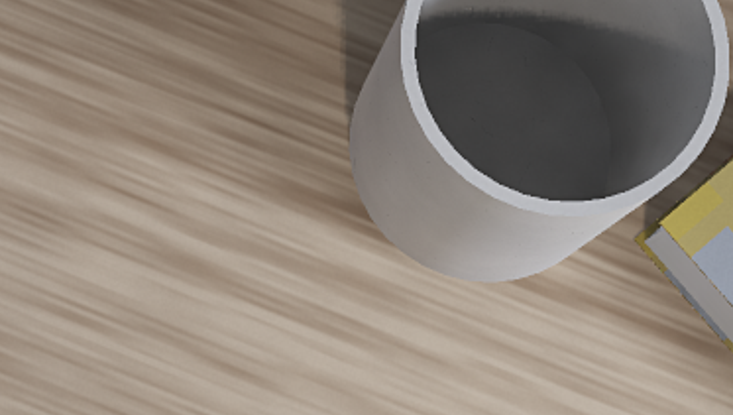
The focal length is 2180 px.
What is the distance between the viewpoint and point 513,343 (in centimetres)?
54.7

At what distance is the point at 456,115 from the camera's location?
551mm

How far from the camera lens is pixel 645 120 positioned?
0.517 m

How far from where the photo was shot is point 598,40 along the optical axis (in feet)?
1.745

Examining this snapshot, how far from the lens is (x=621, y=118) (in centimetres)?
54.1

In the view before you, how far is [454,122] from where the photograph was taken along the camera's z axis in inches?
21.67

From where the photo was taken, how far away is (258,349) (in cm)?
54.0

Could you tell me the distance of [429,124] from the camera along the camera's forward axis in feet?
1.471

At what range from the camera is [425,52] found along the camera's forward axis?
0.553 meters
